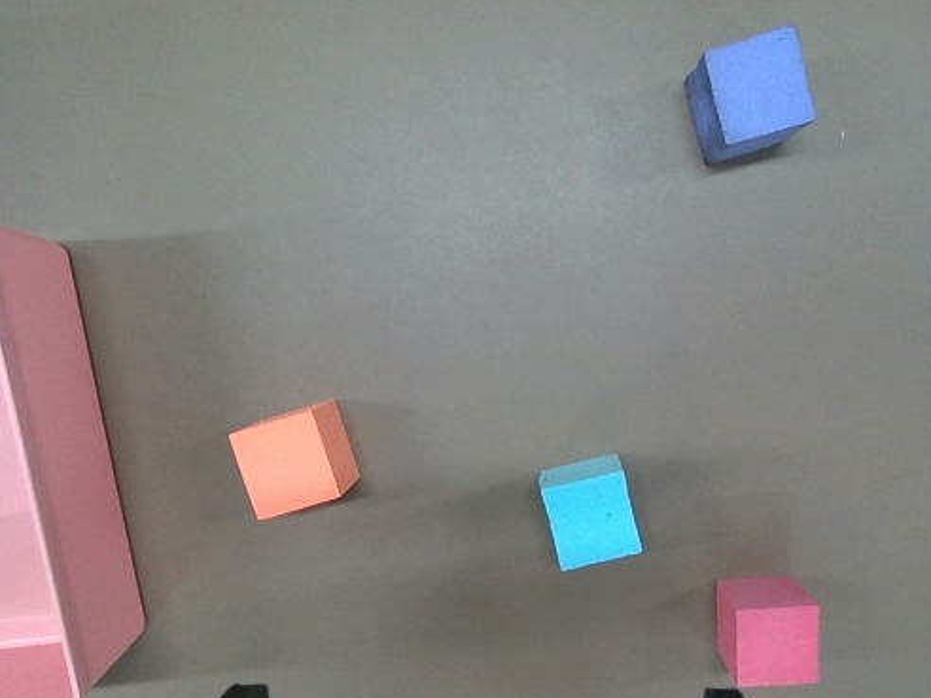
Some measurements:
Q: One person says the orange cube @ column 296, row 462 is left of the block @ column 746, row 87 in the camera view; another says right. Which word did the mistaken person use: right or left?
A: right
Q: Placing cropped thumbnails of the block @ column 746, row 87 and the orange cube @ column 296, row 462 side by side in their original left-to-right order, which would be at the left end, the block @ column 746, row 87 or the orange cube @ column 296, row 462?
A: the orange cube
